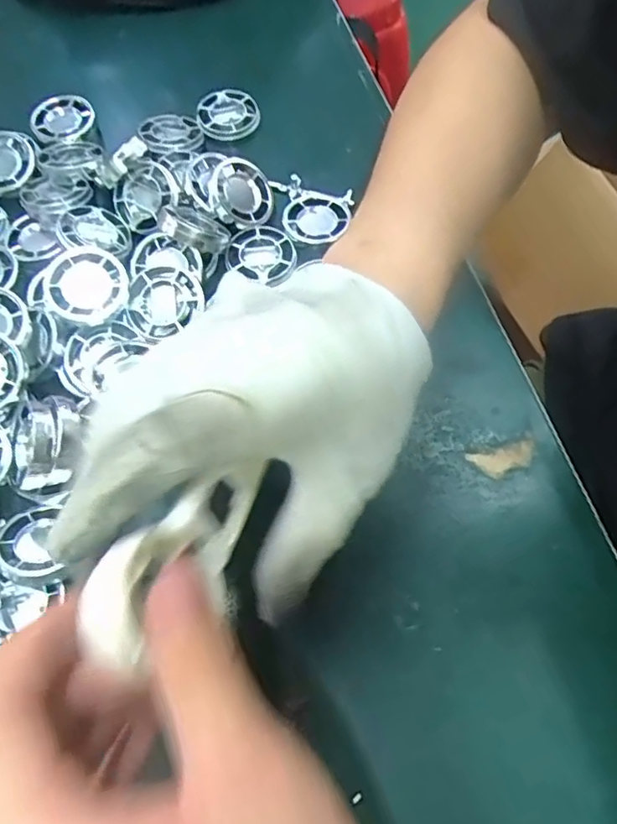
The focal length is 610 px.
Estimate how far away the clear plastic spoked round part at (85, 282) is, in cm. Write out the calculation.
Edge pixels: (42, 286), (129, 286)
Actual size ≈ 4.3 cm
Size in the image = 129 − 42 = 87 px
Depth = focal length × actual size / size in the image = 610 × 4.3 / 87 = 30.1 cm
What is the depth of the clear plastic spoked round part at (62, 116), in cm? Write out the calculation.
Edge pixels: (29, 119), (95, 119)
Actual size ≈ 4.2 cm
Size in the image = 95 − 29 = 66 px
Depth = focal length × actual size / size in the image = 610 × 4.2 / 66 = 38.8 cm
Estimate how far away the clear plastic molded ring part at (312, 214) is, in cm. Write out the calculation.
Edge pixels: (274, 191), (352, 191)
Actual size ≈ 4.6 cm
Size in the image = 352 − 274 = 78 px
Depth = focal length × actual size / size in the image = 610 × 4.6 / 78 = 36.0 cm
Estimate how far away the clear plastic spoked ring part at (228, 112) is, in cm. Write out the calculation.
Edge pixels: (195, 117), (261, 117)
Actual size ≈ 4.2 cm
Size in the image = 261 − 195 = 66 px
Depth = focal length × actual size / size in the image = 610 × 4.2 / 66 = 38.8 cm
